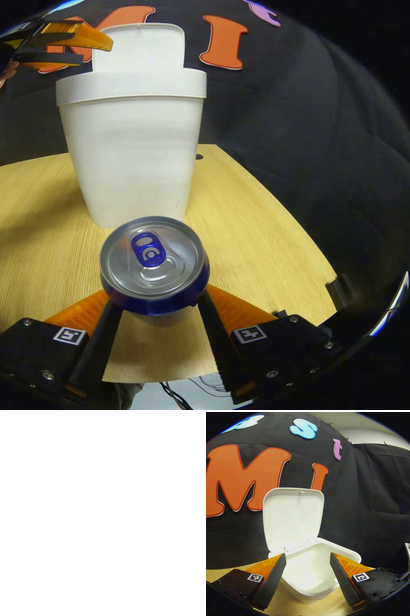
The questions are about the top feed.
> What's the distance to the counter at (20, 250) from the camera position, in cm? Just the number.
16.5
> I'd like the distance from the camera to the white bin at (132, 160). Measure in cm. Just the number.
20.2
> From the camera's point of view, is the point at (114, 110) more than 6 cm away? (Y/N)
Y.
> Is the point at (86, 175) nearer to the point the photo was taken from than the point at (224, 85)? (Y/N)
Y.
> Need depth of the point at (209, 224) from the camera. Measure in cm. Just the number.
31.2
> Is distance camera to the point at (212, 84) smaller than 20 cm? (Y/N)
N.
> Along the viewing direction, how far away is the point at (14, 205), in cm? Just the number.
23.0
